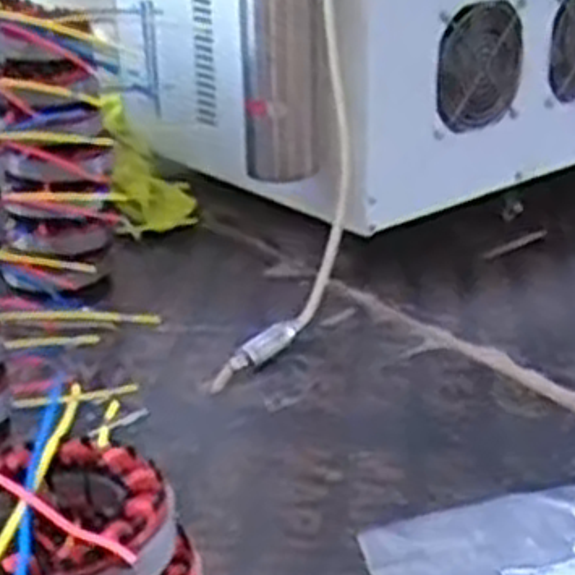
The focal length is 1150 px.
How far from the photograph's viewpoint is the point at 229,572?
64.0cm

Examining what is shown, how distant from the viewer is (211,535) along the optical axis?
672 millimetres

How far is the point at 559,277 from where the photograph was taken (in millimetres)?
1028

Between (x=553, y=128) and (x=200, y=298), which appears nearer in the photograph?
(x=200, y=298)

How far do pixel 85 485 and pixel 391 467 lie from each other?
314 mm

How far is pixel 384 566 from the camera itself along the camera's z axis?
63.9 centimetres

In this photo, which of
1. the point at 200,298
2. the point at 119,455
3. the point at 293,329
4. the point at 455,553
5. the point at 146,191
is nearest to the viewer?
the point at 119,455

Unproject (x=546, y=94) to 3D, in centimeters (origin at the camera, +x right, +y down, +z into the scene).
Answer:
(24.6, -18.4, 108.1)

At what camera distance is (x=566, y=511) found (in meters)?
0.662

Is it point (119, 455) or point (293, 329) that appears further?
point (293, 329)

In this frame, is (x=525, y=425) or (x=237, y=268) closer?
(x=525, y=425)

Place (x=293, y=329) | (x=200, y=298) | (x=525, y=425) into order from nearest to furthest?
1. (x=525, y=425)
2. (x=293, y=329)
3. (x=200, y=298)

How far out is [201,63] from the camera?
1.088 meters

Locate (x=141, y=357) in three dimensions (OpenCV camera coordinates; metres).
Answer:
(-0.108, 0.052, 0.871)

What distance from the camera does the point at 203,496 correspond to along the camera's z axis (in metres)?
0.704

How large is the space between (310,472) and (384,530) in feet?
0.259

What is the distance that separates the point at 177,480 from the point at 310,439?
96mm

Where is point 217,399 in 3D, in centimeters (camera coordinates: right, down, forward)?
(-4.9, 7.9, 82.3)

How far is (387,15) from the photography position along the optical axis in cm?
92.4

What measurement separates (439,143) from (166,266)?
0.267 metres

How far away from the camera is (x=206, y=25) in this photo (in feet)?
3.489

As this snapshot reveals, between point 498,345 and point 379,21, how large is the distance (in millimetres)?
277

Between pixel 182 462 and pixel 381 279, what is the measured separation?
0.303m
